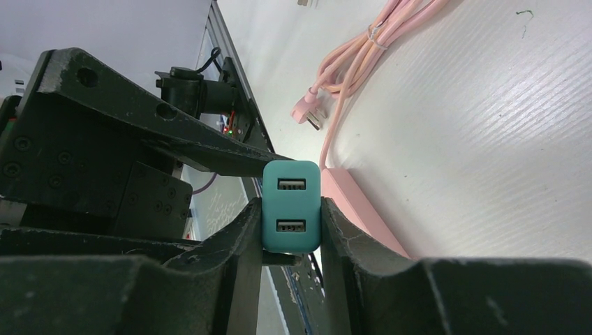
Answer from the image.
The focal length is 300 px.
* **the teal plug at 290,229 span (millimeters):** 39
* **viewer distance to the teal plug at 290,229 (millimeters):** 127
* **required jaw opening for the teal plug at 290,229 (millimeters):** 24
